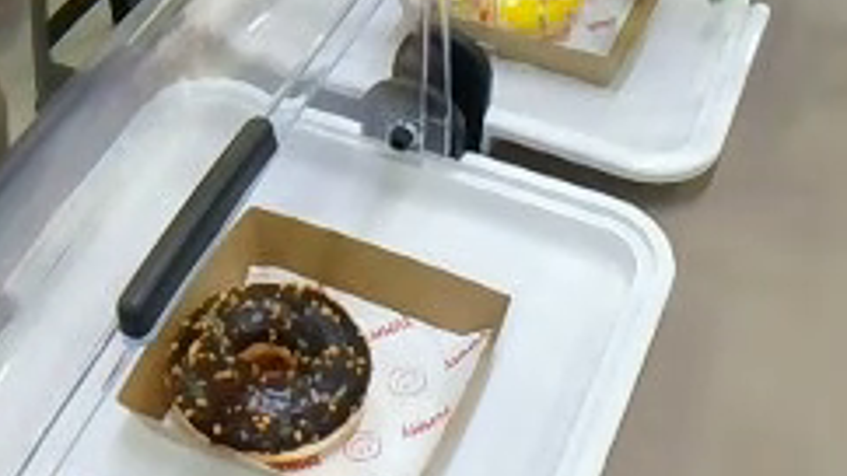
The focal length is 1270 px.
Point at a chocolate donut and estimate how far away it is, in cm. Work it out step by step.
Pixel: (274, 365)
Endpoints: (173, 372), (369, 372)
Span in pixels = 369 - 173 = 196 px
Physical span ~ 9.0 cm
Distance from the camera = focal length * physical span / span in pixels = 1270 * 9.0 / 196 = 58.3 cm
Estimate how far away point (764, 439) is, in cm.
61.4
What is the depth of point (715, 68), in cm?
73.8
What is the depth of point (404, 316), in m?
0.62
